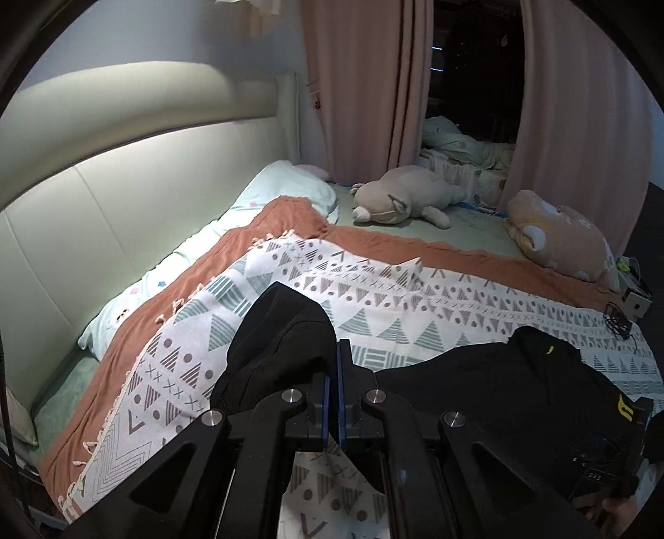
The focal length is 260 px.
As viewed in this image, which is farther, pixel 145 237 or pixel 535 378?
pixel 145 237

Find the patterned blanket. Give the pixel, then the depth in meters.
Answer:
(374, 290), 0.580 meters

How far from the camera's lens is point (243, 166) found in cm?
90.5

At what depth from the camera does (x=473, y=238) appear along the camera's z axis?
0.850m

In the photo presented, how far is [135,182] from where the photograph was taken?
18.47 inches

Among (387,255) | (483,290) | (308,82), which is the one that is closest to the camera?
(483,290)

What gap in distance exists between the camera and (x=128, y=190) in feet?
1.480

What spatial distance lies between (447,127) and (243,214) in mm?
1342

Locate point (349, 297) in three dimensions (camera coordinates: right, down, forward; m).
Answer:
(0.050, 0.035, 0.569)

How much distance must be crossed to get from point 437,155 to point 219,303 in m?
1.362

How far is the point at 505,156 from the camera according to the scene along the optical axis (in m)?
1.139

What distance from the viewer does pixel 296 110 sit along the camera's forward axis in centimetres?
115.8

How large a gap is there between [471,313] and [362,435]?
0.559 meters

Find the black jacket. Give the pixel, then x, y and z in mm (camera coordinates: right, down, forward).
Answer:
(519, 373), at (370, 177, 361)

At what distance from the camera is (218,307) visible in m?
0.445

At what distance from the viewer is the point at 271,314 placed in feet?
0.549

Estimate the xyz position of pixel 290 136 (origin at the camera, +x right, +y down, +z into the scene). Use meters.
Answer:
(-0.198, -0.794, 1.216)

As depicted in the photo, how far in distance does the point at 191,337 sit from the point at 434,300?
20.08 inches

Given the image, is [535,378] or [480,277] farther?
[480,277]
